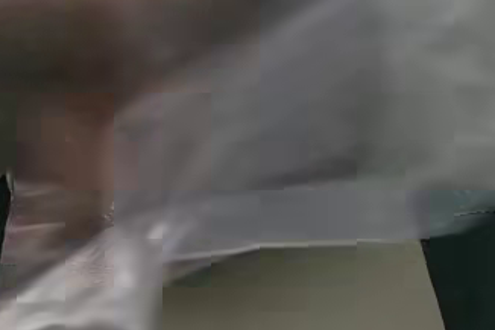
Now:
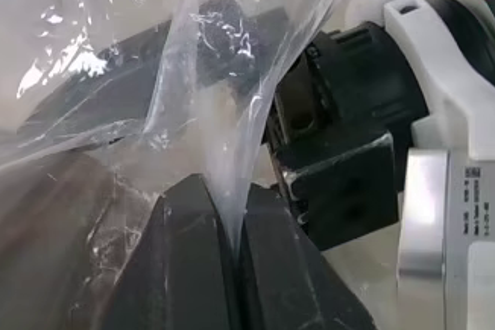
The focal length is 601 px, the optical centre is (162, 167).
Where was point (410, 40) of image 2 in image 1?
out of view
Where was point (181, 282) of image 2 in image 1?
on the gripper
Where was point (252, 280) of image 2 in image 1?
on the gripper
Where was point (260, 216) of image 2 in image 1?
on the gripper
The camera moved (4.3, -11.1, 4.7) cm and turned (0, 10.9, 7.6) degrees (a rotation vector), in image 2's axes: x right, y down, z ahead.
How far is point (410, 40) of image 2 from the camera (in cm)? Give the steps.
Match in image 1: out of view, so can't triangulate
Depth: about 13.9 cm
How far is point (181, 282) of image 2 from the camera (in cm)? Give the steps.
Match in image 1: it moves with the camera, so can't triangulate
Depth: about 6.9 cm
